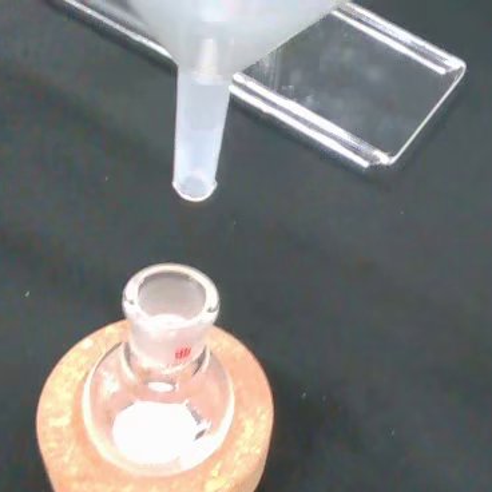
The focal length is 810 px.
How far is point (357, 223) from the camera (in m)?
0.390
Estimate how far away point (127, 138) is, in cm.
39.0
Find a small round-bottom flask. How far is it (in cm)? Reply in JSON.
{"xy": [158, 397], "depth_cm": 26.4}
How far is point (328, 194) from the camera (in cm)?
39.7
